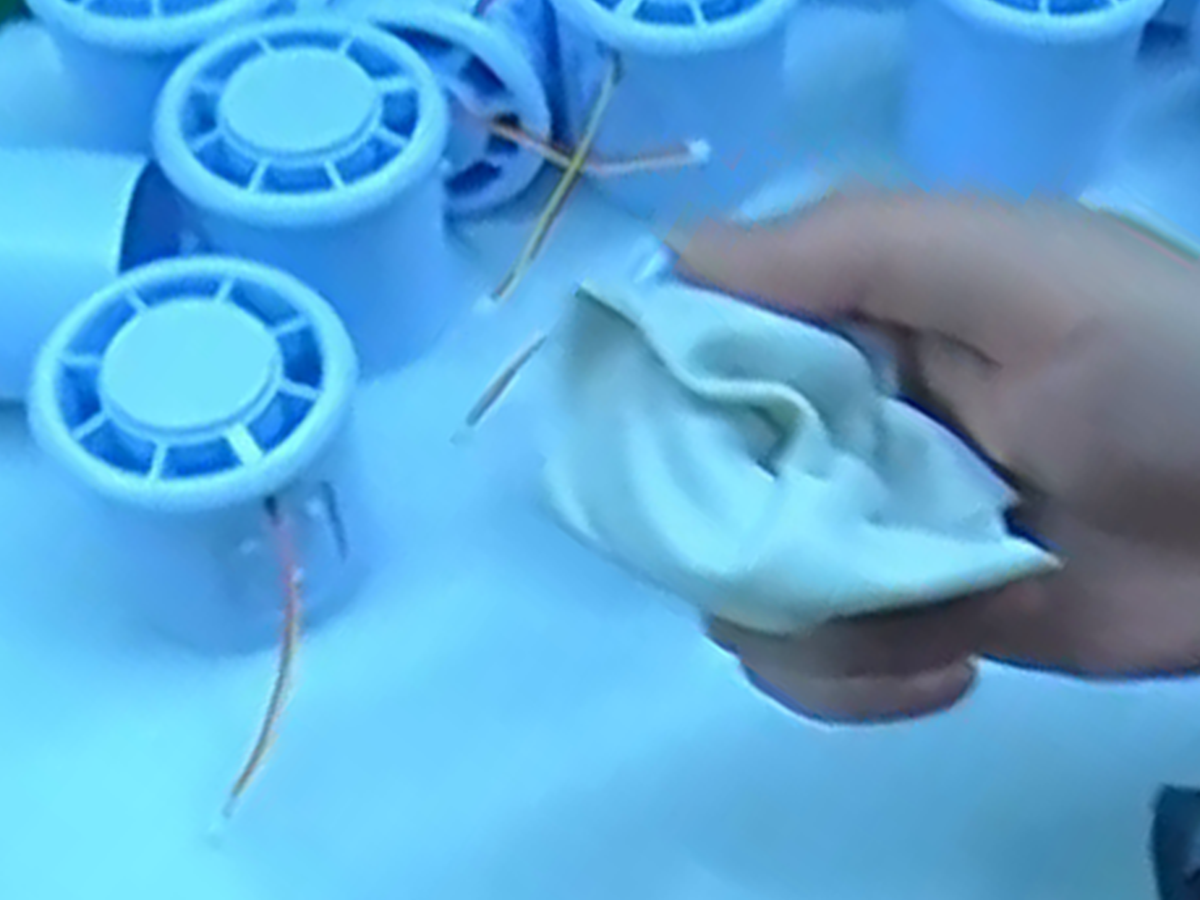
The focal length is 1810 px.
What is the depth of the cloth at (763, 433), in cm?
22.9
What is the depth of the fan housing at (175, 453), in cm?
34.0
